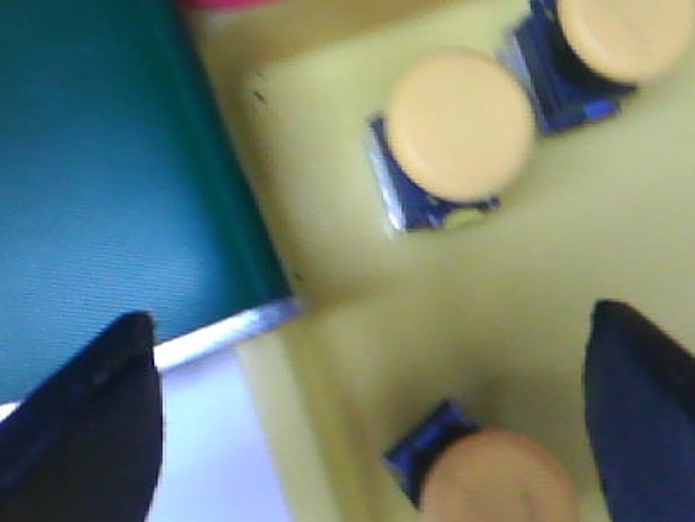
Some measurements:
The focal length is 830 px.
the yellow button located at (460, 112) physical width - 1.5 inches
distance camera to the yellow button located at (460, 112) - 8.3 inches
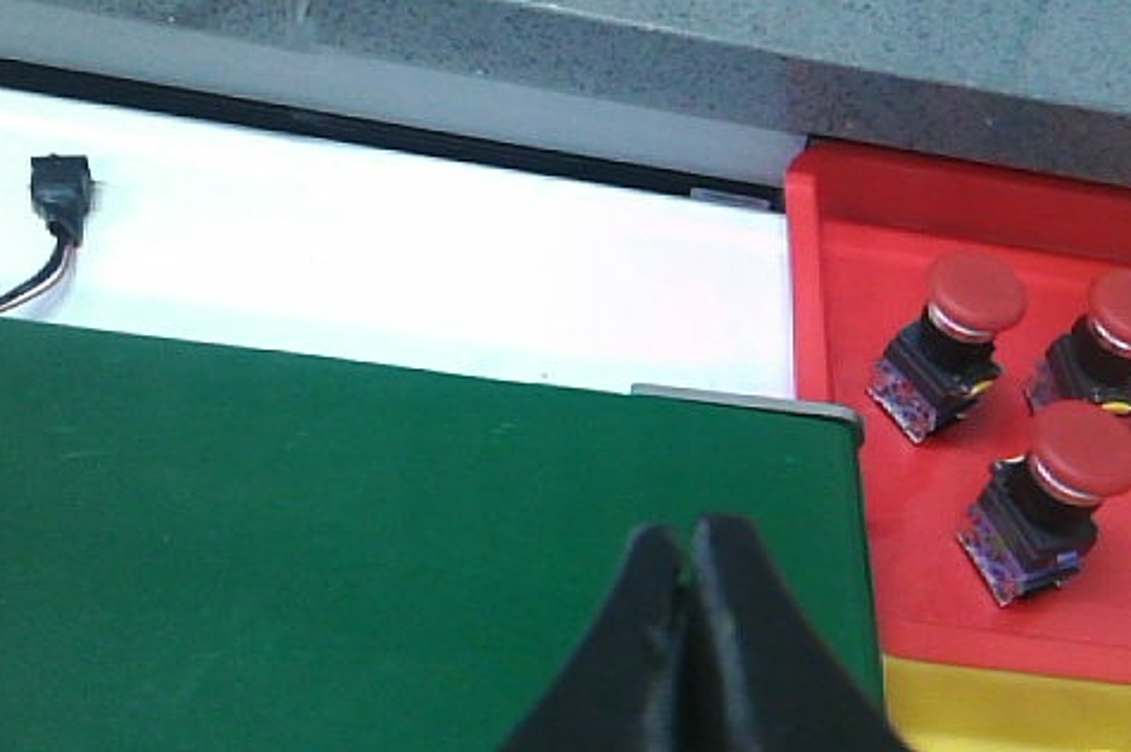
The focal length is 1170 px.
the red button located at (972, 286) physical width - 1.4 inches
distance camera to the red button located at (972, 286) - 17.0 inches
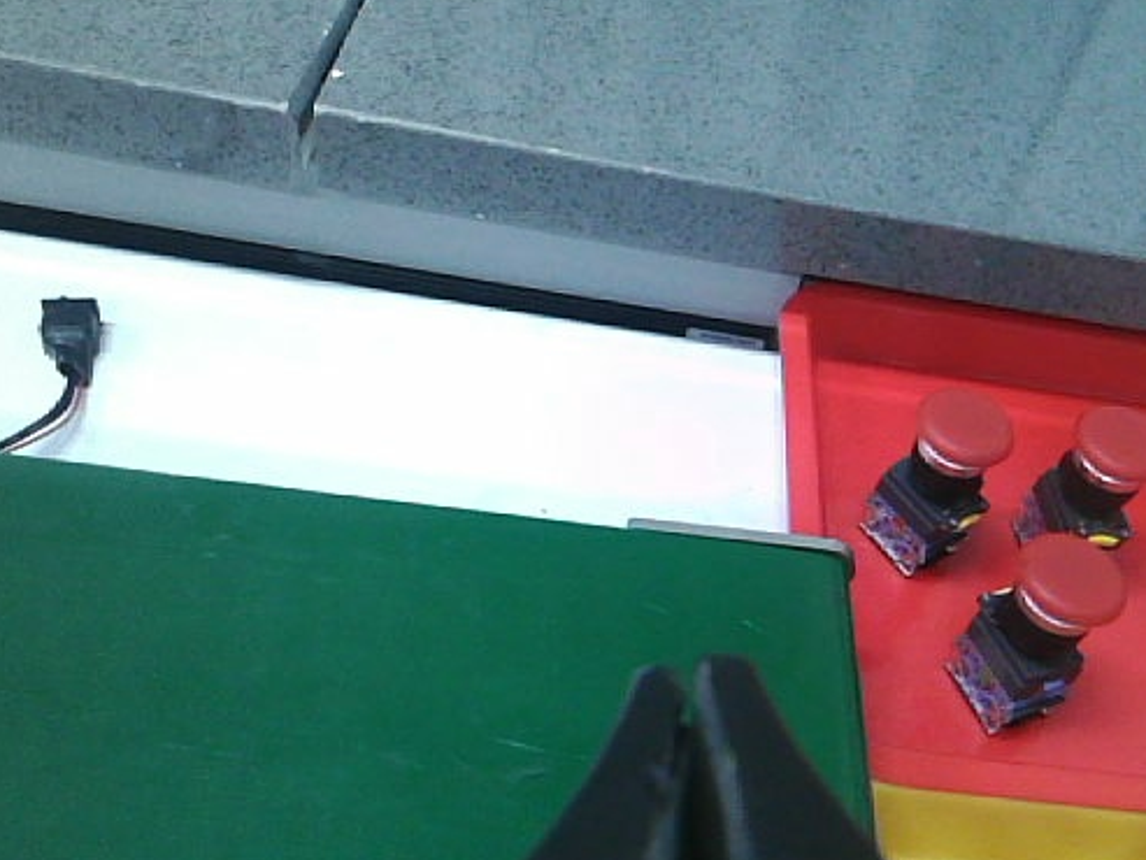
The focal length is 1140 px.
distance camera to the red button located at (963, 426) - 16.9 inches
